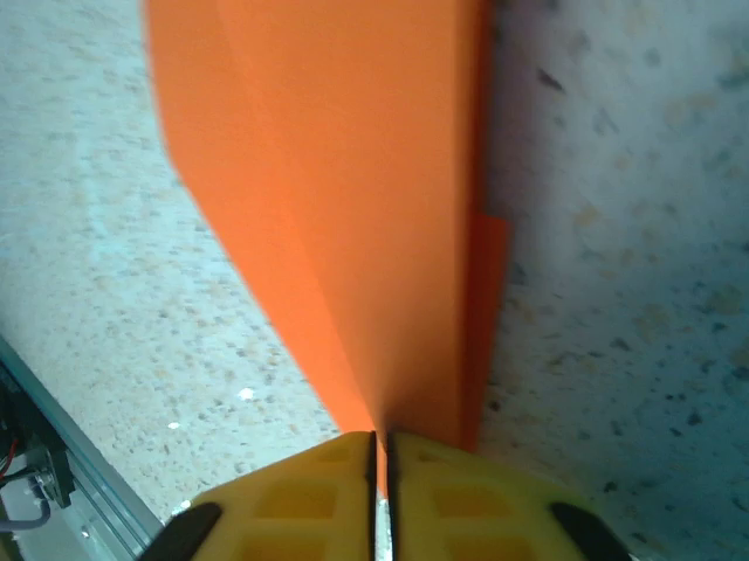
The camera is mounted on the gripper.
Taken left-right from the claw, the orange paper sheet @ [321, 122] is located 1.1 cm to the left.
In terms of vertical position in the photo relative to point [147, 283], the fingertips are further down.
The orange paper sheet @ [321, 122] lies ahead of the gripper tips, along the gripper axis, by 1.7 cm.
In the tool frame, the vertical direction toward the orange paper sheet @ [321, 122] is up.
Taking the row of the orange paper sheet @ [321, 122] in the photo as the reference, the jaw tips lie below it.
